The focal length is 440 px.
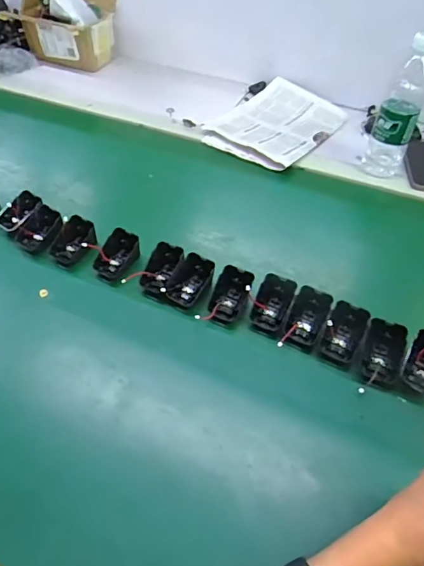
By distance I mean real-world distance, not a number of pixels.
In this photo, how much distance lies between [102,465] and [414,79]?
685 millimetres

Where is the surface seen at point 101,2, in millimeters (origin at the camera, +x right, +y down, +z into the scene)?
(-261, -663, 1016)

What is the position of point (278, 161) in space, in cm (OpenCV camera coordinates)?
(11.9, -21.8, 78.5)

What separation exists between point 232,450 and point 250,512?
0.059 metres

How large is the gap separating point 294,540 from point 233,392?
0.486 ft

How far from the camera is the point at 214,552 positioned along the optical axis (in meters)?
0.421

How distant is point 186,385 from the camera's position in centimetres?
50.2

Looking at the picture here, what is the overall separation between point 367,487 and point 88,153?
32.26 inches

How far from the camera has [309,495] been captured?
44.0 centimetres

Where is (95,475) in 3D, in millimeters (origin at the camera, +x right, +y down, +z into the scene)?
(-115, 190, 448)

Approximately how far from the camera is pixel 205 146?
0.845m

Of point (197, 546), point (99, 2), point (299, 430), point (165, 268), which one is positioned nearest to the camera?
point (197, 546)

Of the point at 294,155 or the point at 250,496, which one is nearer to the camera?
the point at 250,496

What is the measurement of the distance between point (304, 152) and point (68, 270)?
0.479 m

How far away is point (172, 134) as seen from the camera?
86.6 centimetres

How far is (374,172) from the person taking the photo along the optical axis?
2.584 ft

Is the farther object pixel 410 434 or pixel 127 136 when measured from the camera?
pixel 127 136

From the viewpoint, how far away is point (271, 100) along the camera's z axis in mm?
956

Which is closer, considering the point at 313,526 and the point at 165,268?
the point at 313,526

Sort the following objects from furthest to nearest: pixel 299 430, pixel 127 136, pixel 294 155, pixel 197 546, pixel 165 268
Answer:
pixel 127 136
pixel 294 155
pixel 165 268
pixel 299 430
pixel 197 546

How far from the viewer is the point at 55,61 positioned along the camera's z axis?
105.0 cm

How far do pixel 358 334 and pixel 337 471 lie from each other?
0.529 feet

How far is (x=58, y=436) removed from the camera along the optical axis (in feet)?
1.540
